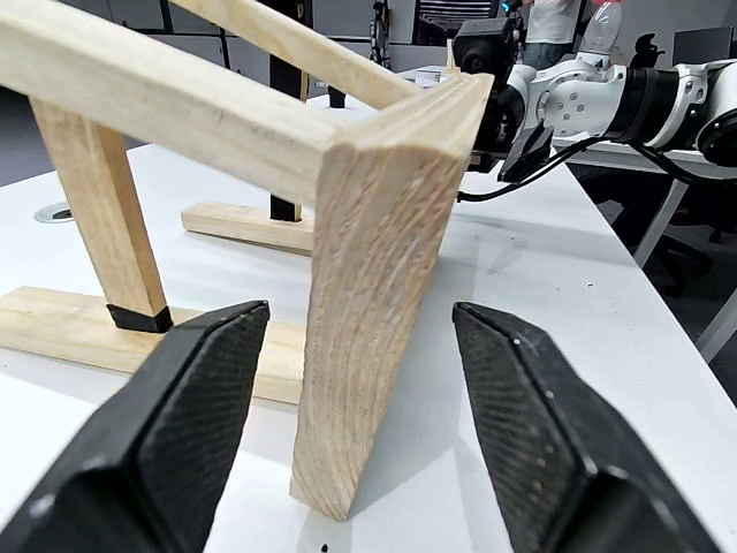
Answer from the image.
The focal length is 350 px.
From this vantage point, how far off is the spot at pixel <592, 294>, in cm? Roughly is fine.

Estimated at 28 centimeters.

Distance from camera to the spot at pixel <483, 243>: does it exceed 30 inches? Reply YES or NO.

NO

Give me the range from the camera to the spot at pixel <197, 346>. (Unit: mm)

Around 68 millimeters.

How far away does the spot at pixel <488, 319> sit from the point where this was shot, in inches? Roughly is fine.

Somewhere near 3 inches.

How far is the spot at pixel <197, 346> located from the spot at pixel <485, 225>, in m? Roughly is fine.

Estimated: 0.39 meters.

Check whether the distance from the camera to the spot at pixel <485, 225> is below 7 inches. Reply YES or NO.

NO

